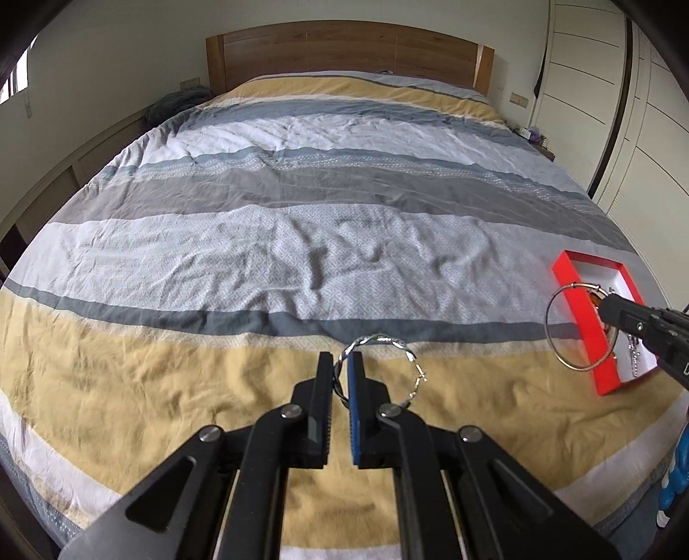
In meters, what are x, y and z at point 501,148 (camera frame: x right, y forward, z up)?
(0.546, 0.685, 0.484)

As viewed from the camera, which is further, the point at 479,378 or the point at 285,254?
the point at 285,254

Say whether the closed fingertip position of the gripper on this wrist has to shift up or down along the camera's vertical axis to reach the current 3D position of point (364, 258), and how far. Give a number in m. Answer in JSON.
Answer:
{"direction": "up", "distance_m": 0.070}

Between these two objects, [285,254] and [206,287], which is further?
[285,254]

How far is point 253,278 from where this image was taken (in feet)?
0.861

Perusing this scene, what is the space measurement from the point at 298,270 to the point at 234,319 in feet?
0.274

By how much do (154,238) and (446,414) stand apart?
409mm

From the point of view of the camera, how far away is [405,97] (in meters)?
1.007

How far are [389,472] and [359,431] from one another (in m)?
0.117

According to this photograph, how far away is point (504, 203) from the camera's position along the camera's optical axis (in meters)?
0.398

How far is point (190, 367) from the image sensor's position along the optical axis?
0.197 metres

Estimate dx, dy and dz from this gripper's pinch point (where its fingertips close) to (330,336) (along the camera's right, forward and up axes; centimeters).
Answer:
(-0.8, 9.7, -0.5)

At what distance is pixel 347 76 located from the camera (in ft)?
3.356

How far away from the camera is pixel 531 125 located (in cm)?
134.7

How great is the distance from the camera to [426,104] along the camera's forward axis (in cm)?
100.3

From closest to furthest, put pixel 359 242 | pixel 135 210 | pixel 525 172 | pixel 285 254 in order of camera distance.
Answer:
1. pixel 285 254
2. pixel 359 242
3. pixel 135 210
4. pixel 525 172

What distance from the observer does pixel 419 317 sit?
0.792 ft

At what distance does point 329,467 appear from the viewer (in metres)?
0.156

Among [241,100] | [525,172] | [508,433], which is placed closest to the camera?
[508,433]

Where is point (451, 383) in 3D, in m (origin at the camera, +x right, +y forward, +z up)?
(0.094, 0.200, -0.078)

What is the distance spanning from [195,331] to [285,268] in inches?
4.46

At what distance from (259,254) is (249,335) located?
0.102 meters

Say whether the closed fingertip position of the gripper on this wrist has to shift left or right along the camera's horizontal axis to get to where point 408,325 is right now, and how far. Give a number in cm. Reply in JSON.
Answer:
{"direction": "right", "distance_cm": 6.2}

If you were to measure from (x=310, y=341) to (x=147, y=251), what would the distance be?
26.6 centimetres

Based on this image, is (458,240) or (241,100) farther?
(241,100)

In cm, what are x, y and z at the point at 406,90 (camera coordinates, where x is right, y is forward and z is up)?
(33.3, 102.9, 101.0)

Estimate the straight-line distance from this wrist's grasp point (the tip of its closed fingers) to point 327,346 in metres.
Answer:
0.090
